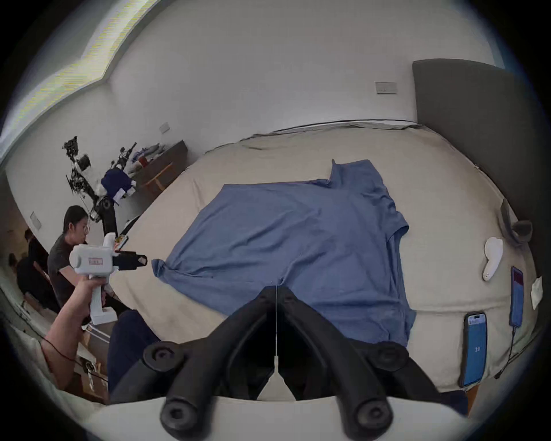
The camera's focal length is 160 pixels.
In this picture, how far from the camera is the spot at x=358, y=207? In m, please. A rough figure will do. Approx. 0.39 m
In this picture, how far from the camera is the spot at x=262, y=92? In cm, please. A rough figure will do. Approx. 101 cm
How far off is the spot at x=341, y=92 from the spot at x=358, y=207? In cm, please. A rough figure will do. Approx. 103 cm
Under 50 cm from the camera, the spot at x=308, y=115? No
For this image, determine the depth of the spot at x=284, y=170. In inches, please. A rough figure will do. Approx. 26 in
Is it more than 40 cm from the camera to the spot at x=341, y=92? Yes
